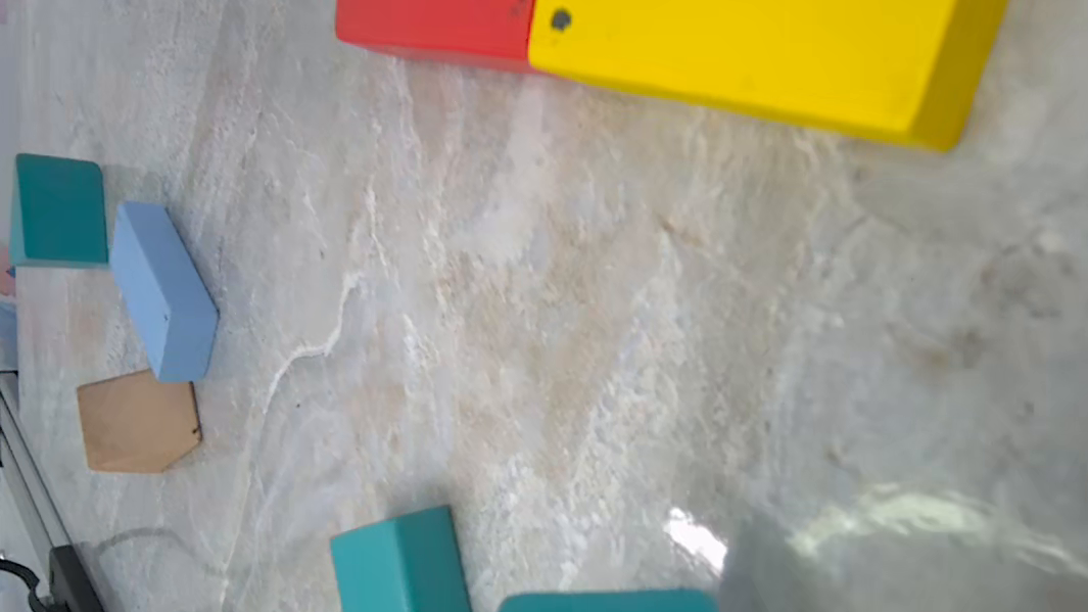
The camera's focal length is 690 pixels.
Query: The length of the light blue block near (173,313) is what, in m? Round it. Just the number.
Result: 0.06
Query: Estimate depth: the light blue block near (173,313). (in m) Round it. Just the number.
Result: 0.22
